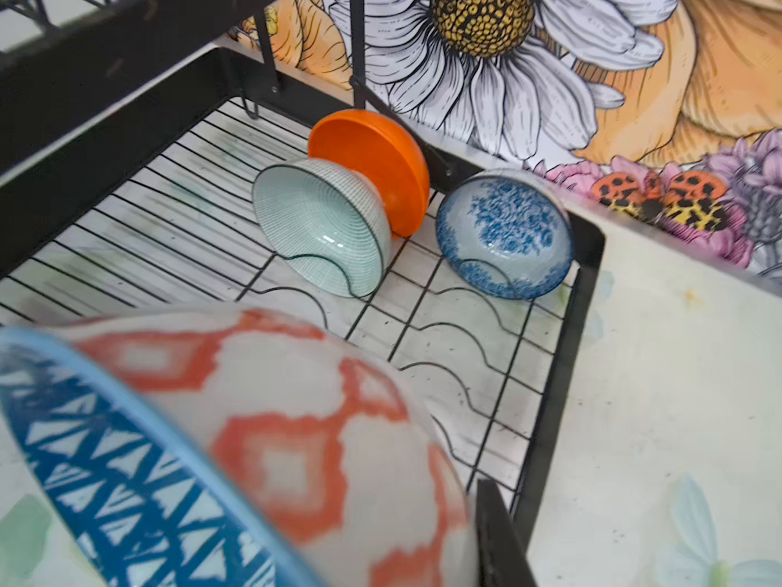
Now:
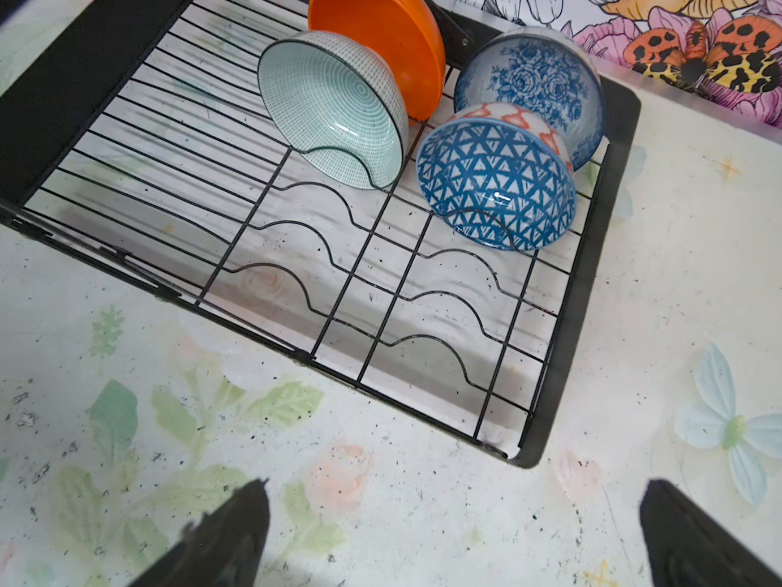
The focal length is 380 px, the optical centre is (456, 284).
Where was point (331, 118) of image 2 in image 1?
[319, 229]
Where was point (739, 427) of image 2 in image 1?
[724, 575]
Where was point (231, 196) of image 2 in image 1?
[206, 295]
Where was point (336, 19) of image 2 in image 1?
[333, 148]
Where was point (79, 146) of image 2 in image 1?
[60, 239]
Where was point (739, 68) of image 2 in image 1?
[692, 210]
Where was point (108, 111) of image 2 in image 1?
[99, 207]
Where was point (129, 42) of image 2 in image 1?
[135, 148]
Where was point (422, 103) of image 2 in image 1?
[406, 221]
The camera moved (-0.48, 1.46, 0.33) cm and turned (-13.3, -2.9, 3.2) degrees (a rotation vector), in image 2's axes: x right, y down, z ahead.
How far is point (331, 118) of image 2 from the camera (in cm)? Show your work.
In image 1: (319, 229)
Lens distortion: small, but non-square pixels can throw off triangulation
Estimated depth ~ 30.7 cm
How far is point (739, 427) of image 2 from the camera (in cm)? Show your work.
In image 1: (724, 575)
Lens distortion: small, but non-square pixels can throw off triangulation
Estimated depth ~ 31.1 cm
